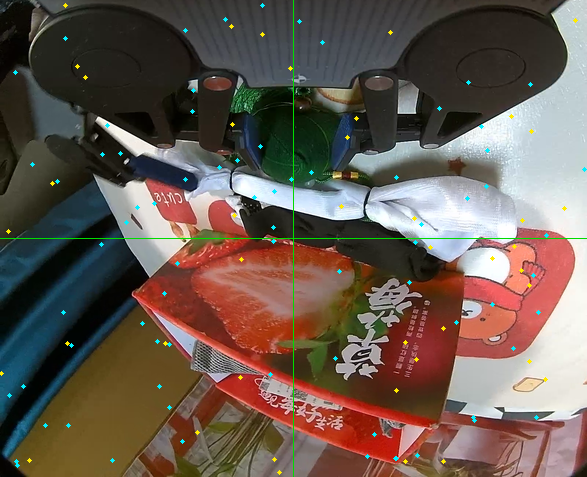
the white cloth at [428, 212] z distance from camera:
13.7 centimetres
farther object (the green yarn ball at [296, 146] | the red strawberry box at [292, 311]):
the red strawberry box
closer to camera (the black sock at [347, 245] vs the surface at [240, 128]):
the surface at [240, 128]
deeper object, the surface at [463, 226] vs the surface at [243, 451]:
the surface at [243, 451]
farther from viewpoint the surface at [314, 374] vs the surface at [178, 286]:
the surface at [178, 286]
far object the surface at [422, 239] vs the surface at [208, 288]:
the surface at [208, 288]
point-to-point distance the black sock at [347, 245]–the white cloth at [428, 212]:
6.8 centimetres
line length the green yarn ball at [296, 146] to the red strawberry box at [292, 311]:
11.7 centimetres
